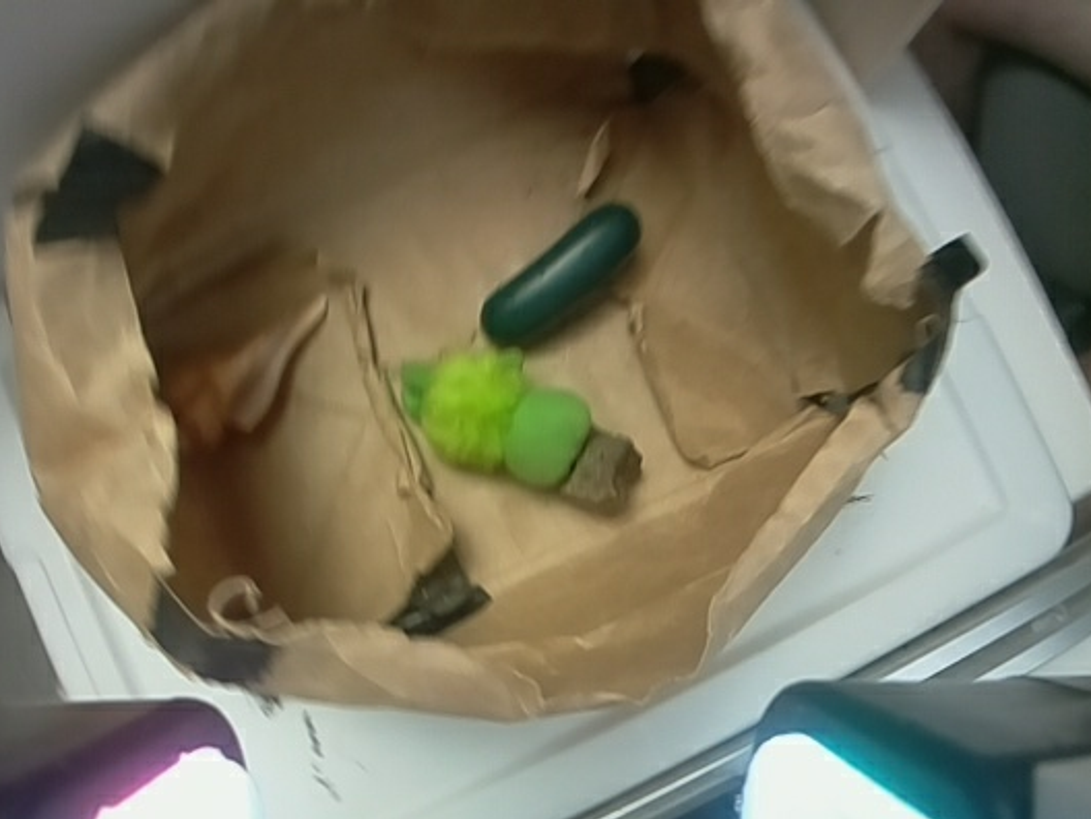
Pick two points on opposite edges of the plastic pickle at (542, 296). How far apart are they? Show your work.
Real size ≈ 7.1 cm
Edges: (491, 340), (638, 217)
Size in the image = sqrt((638 - 491)^2 + (340 - 217)^2) = 192 px
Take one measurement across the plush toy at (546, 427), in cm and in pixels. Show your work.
Real size ≈ 9.5 cm
Edges: (402, 381), (640, 457)
Size in the image = sqrt((640 - 402)^2 + (457 - 381)^2) = 250 px
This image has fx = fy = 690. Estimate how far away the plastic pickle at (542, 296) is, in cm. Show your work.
Distance = focal length * real size / size in the image = 690 * 7.1 / 192 = 25.5 cm
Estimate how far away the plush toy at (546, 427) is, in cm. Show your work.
Distance = focal length * real size / size in the image = 690 * 9.5 / 250 = 26.2 cm
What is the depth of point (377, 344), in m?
0.278
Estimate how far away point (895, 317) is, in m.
0.175
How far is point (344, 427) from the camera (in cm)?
27.4
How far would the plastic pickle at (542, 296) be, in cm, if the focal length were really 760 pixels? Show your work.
Distance = focal length * real size / size in the image = 760 * 7.1 / 192 = 28.1 cm
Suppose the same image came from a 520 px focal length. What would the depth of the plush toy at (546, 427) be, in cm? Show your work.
Distance = focal length * real size / size in the image = 520 * 9.5 / 250 = 19.8 cm
